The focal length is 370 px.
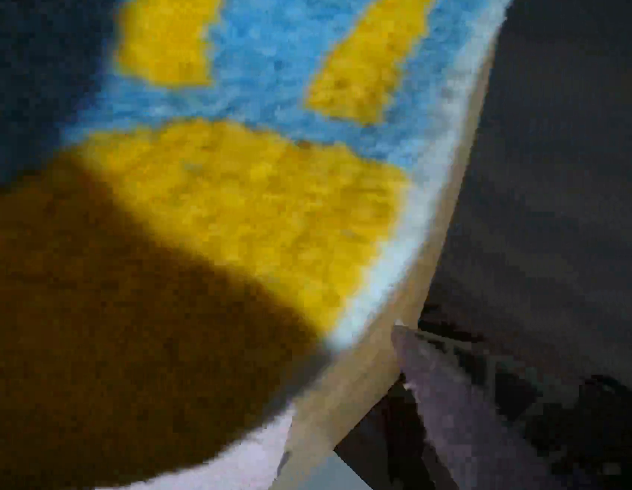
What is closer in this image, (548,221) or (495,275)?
(548,221)

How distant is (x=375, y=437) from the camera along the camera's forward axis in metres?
1.090

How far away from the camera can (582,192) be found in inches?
28.19

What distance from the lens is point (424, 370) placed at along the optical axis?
97 mm

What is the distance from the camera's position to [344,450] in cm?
107.4

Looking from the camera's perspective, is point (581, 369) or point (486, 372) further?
point (581, 369)

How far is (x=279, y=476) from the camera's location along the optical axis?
0.408 meters

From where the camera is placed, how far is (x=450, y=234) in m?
1.043

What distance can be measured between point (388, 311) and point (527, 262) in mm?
732

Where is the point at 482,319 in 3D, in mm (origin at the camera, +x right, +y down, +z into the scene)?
(521, 232, 1145)

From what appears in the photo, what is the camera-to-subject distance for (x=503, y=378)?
3.17 inches

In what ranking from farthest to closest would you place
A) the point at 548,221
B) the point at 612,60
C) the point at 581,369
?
the point at 581,369 > the point at 548,221 > the point at 612,60

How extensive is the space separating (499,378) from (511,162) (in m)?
0.846

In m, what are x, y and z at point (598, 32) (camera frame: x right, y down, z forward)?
(0.486, -0.352, 0.533)

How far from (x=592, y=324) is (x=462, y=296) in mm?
371

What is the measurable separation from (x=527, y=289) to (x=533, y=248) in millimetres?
138

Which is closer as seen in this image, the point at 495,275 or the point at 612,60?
the point at 612,60

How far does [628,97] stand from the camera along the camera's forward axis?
55.7 centimetres

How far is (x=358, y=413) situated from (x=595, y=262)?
64.4 centimetres

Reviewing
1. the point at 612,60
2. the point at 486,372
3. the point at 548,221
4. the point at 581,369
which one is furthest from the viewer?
the point at 581,369

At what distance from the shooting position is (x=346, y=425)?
0.519m

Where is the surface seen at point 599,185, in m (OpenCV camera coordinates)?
(0.565, -0.115, 0.682)

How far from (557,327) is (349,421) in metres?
0.740
